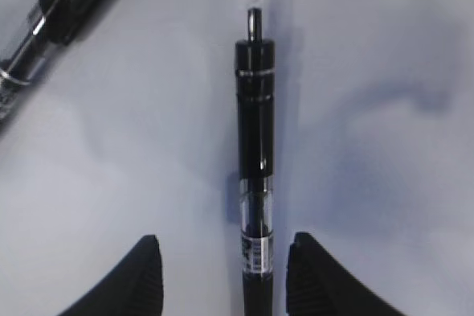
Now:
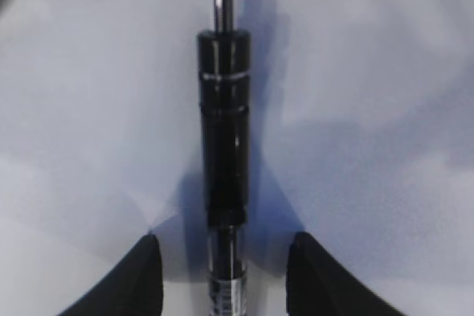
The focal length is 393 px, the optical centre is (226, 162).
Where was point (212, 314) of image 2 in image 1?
[245, 270]
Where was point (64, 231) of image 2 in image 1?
[127, 203]
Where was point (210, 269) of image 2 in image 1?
[243, 230]
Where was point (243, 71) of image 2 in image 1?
[269, 69]
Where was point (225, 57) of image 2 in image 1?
[256, 58]
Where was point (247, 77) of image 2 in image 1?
[272, 73]
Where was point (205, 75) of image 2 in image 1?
[241, 72]
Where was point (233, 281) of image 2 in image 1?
[262, 239]
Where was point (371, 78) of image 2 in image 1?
[368, 74]
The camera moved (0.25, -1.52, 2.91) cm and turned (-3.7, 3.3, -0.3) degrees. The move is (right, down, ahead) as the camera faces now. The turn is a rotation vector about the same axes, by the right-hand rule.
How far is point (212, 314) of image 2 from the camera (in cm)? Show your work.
Match in image 1: (245, 270)
Lens distortion: small
Corrected for the turn = (245, 270) rotated by (3.7, -3.3, 0.3) degrees = (222, 243)
Shift in y = 243 - 314 = -71 px
Pixels from centre = 243 - 162 = 81 px
Depth = (focal length * move down - pixels from centre * move ahead) / shift = (393 * (-1.52) - 81 * 2.91) / (-71) = (-597.36 - 235.71) / (-71) = -833.07 / (-71) = 11.7 cm
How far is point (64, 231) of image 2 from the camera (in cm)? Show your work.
Match in image 1: (127, 203)
Lens distortion: small
Corrected for the turn = (127, 203) rotated by (3.7, -3.3, 0.3) degrees = (103, 177)
Shift in y = 177 - 231 = -54 px
Pixels from centre = 177 - 162 = 15 px
Depth = (focal length * move down - pixels from centre * move ahead) / shift = (393 * (-1.52) - 15 * 2.91) / (-54) = (-597.36 - 43.65) / (-54) = -641.01 / (-54) = 11.9 cm
